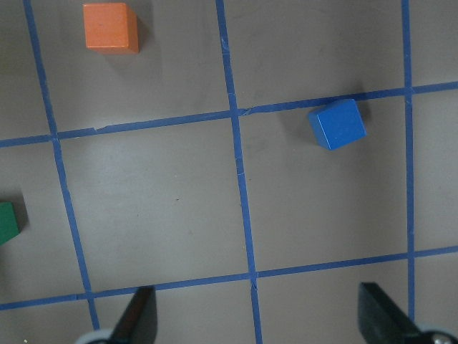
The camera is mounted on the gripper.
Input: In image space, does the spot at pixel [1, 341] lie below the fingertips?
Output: Yes.
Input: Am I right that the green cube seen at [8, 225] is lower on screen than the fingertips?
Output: No.
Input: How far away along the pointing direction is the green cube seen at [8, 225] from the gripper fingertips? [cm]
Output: Roughly 28.8 centimetres.
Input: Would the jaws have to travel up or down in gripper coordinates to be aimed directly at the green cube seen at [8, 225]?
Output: Go down.
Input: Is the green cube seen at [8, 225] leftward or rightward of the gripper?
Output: Looks like left.
